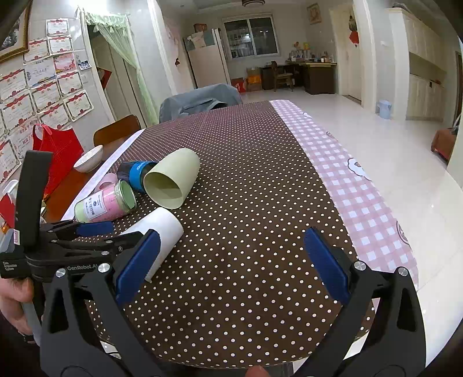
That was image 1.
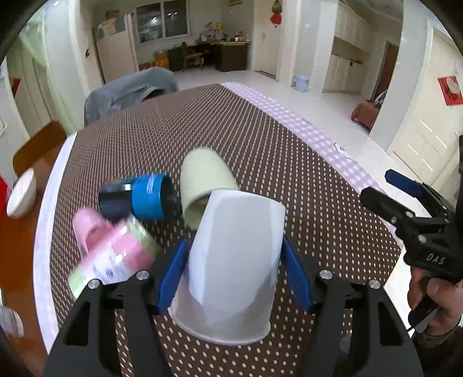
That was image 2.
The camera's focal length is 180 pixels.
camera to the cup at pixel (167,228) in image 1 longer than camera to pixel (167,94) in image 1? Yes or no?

no

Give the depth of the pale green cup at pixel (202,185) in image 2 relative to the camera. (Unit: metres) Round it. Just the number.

0.2

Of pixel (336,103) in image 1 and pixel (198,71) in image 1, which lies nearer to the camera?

pixel (336,103) in image 1

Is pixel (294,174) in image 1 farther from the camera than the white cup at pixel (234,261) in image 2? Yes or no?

yes

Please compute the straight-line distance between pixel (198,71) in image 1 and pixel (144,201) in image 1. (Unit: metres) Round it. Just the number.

3.8

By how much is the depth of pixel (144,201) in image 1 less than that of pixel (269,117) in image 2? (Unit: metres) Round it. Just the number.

0.1

